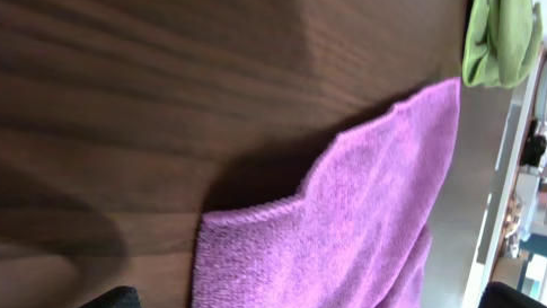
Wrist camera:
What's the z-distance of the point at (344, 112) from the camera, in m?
Estimated at 0.188 metres.

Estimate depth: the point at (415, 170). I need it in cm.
Close to 28.0 centimetres.

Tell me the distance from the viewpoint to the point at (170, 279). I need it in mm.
Estimated at 122 millimetres.

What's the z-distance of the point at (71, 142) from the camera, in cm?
About 9.2 centimetres.

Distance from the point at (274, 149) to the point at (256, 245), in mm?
41 millimetres or so.

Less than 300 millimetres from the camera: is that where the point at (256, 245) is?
yes

